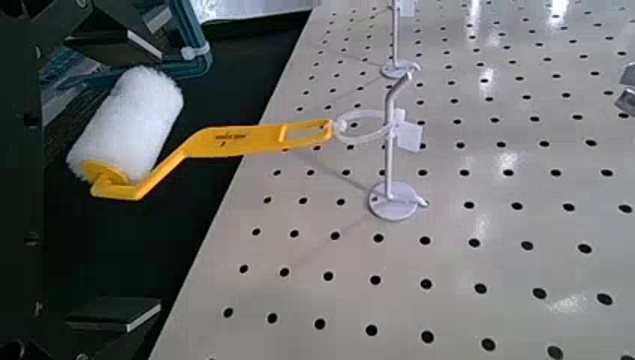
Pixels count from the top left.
1. Does the point at (355,329) fall at a range of less than 29 centimeters from the camera? (yes/no)
yes
2. Does the point at (479,126) fall at a range of less than 10 centimeters from the camera? (yes/no)
no
3. Does the point at (196,305) fall at a range of less than 8 centimeters from the camera? (yes/no)
no
4. Does the point at (252,90) fall at a range of less than 20 centimeters from the camera? (yes/no)
no
